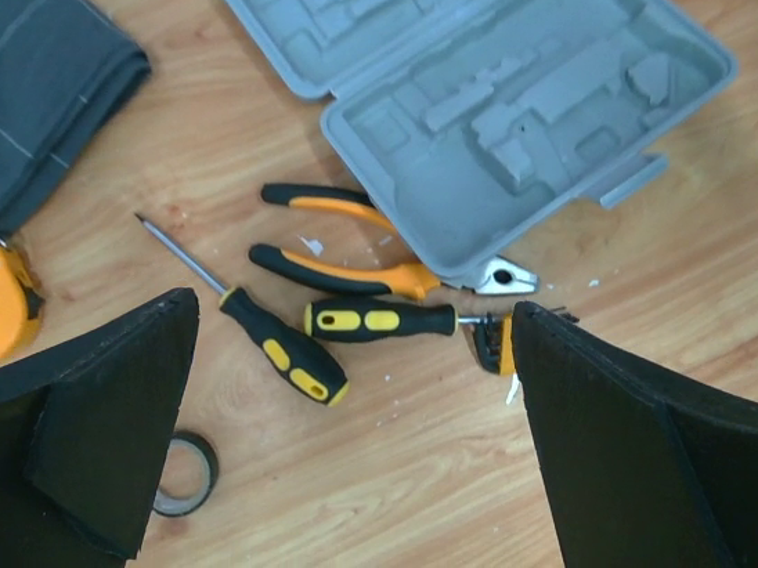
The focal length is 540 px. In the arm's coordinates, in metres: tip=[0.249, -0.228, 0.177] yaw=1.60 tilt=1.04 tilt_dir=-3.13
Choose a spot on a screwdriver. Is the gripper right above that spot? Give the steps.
Screwdriver: pixel (338, 319)
Going straight down, the gripper lands at: (347, 321)
Error right in the image ≈ -0.005 m
Error up in the image ≈ 0.000 m
Image right, in the arm's axes = (cos(yaw), sin(yaw)) = (cos(1.60), sin(1.60)) = (-0.029, 1.000)
Image up, in the arm's axes = (-sin(yaw), cos(yaw)) = (-1.000, -0.029)
Move = error right × image right + error up × image up = -0.005 × (-0.029, 1.000) + 0.000 × (-1.000, -0.029) = (0.000, -0.005) m
Target = tip + move = (0.249, -0.228) + (0.000, -0.005) = (0.249, -0.233) m
Distance to move = √(0.000² + (-0.005)²) = 0.005 m
Lined up (within 0.02 m)? 0.005 < 0.02, so yes
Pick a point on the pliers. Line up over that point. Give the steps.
Pliers: pixel (411, 281)
Going straight down, the gripper lands at: (347, 321)
Error right in the image ≈ 0.034 m
Error up in the image ≈ 0.022 m
Image right, in the arm's axes = (cos(yaw), sin(yaw)) = (cos(1.60), sin(1.60)) = (-0.029, 1.000)
Image up, in the arm's axes = (-sin(yaw), cos(yaw)) = (-1.000, -0.029)
Move = error right × image right + error up × image up = 0.034 × (-0.029, 1.000) + 0.022 × (-1.000, -0.029) = (-0.023, 0.033) m
Target = tip + move = (0.249, -0.228) + (-0.023, 0.033) = (0.226, -0.195) m
Distance to move = √((-0.023)² + 0.033²) = 0.040 m
Lined up already (within 0.02 m)? 0.040 ≥ 0.02, so no
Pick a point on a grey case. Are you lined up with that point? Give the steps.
Grey case: pixel (504, 71)
Going straight down, the gripper lands at: (347, 321)
Error right in the image ≈ 0.085 m
Error up in the image ≈ 0.142 m
Image right, in the arm's axes = (cos(yaw), sin(yaw)) = (cos(1.60), sin(1.60)) = (-0.029, 1.000)
Image up, in the arm's axes = (-sin(yaw), cos(yaw)) = (-1.000, -0.029)
Move = error right × image right + error up × image up = 0.085 × (-0.029, 1.000) + 0.142 × (-1.000, -0.029) = (-0.144, 0.081) m
Target = tip + move = (0.249, -0.228) + (-0.144, 0.081) = (0.105, -0.147) m
Distance to move = √((-0.144)² + 0.081²) = 0.165 m
Lined up (within 0.02 m)? 0.165 ≥ 0.02, so no
